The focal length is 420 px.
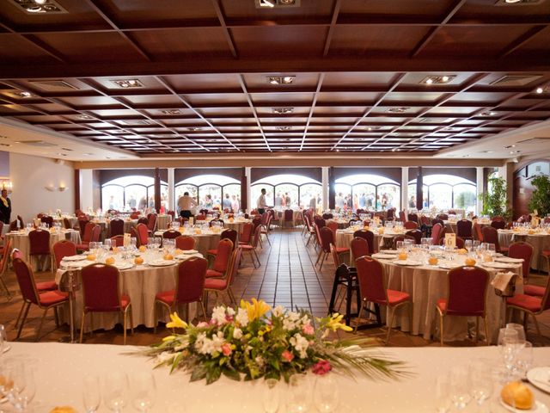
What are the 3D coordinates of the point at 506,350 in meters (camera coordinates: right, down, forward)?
(0.93, 0.58, 1.67)

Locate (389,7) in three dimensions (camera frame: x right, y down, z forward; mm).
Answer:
(1152, -1998, 4180)

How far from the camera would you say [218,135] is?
12203mm

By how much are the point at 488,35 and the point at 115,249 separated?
18.0 feet

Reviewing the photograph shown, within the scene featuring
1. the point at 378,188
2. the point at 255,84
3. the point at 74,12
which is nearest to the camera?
the point at 74,12

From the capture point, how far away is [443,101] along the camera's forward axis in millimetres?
7805

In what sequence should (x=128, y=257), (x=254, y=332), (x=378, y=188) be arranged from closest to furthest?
(x=254, y=332)
(x=128, y=257)
(x=378, y=188)

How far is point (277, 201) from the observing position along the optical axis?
23.1m

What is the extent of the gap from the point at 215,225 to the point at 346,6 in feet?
22.6

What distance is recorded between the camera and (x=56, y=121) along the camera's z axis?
9.70 metres

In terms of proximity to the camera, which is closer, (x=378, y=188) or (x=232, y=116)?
(x=232, y=116)

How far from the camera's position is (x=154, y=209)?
18.0m

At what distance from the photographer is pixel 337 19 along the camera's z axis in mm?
4359

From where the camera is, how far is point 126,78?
619 centimetres

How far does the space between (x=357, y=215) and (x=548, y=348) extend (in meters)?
13.9

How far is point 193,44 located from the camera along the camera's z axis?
5.16 m

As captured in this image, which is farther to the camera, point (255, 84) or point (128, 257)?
point (255, 84)

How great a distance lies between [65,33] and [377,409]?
16.4 feet

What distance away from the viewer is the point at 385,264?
5.26 meters

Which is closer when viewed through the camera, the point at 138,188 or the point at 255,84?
the point at 255,84

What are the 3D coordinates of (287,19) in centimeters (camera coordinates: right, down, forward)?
(13, -199, 444)

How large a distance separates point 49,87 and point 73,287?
12.3ft

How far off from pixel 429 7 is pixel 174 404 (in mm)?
4250
